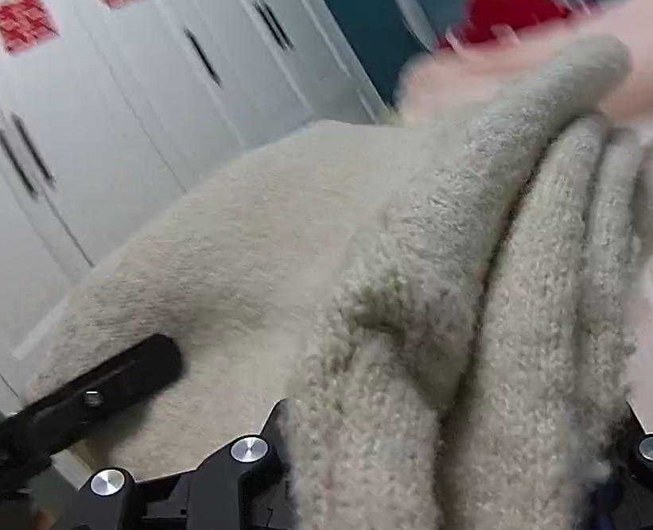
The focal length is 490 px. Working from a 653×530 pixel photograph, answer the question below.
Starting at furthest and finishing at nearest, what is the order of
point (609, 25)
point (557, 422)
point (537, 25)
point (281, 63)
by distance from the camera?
point (281, 63)
point (537, 25)
point (609, 25)
point (557, 422)

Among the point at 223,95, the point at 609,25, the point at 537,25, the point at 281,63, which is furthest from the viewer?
the point at 281,63

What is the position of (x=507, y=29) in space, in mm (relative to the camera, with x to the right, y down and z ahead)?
(484, -669, 1203)

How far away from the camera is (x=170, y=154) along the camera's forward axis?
1.479 m

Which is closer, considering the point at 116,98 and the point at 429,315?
the point at 429,315

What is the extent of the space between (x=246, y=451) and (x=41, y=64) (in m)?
1.487

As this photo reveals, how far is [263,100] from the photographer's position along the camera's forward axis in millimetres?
1803

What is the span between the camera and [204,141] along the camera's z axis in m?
1.582

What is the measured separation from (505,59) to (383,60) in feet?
3.955

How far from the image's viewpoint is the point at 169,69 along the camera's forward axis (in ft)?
4.965

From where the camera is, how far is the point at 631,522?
0.061 m

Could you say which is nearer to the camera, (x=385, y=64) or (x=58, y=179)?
(x=58, y=179)

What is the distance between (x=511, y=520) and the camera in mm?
72

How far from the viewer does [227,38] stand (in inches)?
67.52

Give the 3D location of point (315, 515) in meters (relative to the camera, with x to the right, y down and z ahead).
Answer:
(-0.004, 0.042, 0.076)

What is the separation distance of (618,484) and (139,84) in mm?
1622

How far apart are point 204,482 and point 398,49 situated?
2.261 metres

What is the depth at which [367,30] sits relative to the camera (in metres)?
2.095

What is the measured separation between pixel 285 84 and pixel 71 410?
6.297 ft

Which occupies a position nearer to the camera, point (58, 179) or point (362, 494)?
point (362, 494)

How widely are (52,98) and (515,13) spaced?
1345 mm

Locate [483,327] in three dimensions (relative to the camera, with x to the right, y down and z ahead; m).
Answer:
(0.029, 0.012, 0.088)

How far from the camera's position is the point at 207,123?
1.600m
